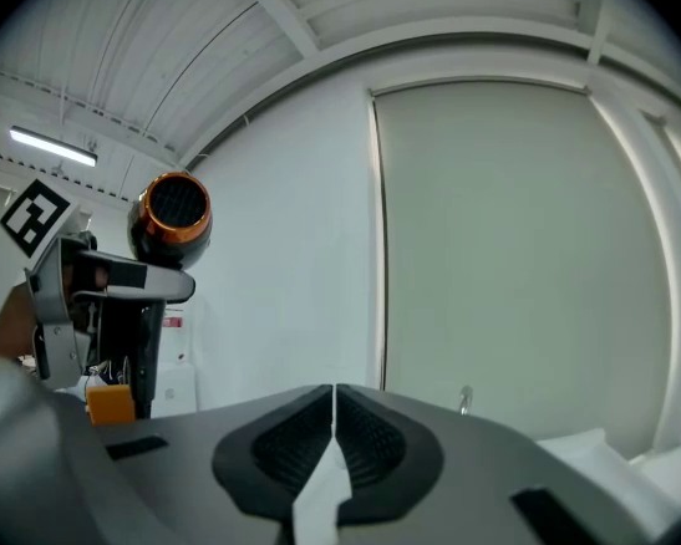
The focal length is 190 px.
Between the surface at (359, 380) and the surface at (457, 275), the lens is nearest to the surface at (359, 380).
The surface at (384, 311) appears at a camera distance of 63.3 cm.
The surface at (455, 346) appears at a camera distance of 52.2 cm.
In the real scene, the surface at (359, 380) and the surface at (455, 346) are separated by 32.5 cm, point to point.
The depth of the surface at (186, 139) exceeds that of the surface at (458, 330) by 77.4 cm.
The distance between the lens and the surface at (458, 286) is 56.1 cm.
